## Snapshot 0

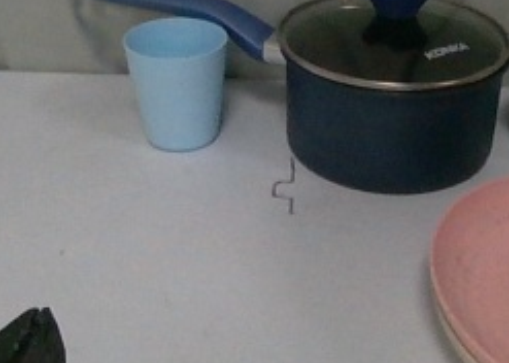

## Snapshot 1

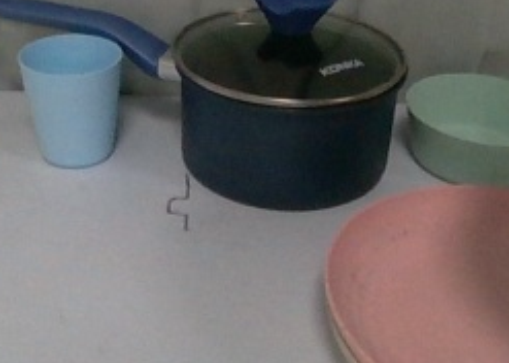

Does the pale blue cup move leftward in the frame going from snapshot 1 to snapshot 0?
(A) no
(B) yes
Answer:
A
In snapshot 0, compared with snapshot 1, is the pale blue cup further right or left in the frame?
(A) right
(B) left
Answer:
A
